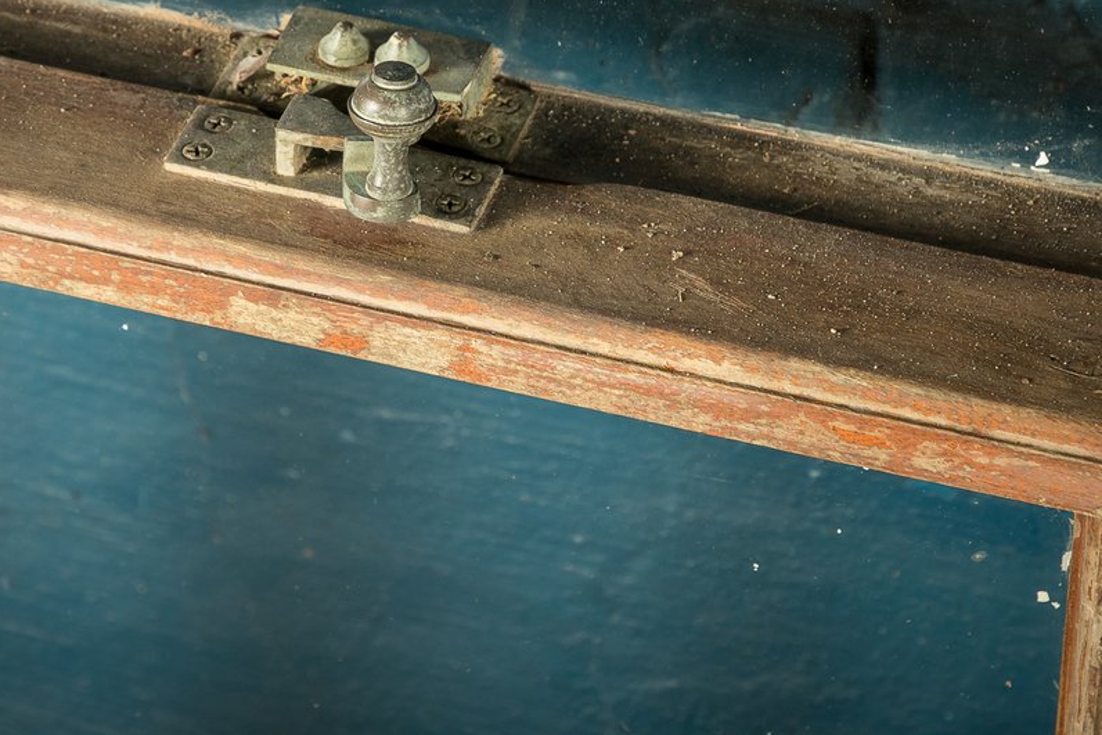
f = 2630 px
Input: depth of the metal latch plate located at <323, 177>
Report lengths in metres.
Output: Approximately 0.608m.
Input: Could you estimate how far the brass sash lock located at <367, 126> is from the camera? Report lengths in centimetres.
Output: It's 56.5cm away.
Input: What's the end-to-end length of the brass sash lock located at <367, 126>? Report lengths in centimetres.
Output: I'd guess 7.6cm.
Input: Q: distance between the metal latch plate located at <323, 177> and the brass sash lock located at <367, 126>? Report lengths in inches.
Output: Approximately 1.8in.
